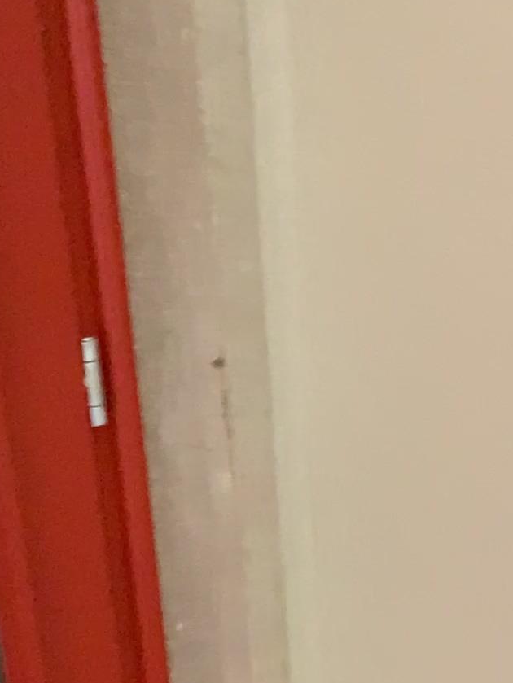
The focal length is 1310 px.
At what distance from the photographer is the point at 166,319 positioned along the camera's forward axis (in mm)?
1231

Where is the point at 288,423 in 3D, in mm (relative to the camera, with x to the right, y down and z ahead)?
(34, 88, 1395)

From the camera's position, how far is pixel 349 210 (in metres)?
1.26

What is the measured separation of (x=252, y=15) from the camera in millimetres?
1227

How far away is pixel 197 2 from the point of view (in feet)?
3.72

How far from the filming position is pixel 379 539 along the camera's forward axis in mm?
1365

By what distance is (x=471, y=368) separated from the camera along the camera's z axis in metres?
1.23

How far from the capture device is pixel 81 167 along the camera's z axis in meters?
1.21

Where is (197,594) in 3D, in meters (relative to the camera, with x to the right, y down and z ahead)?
(-0.06, 0.26, 1.32)

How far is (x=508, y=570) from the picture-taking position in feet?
4.16

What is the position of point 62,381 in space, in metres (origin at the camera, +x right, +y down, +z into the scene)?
(-0.18, 0.04, 1.22)

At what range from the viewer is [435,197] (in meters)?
1.20
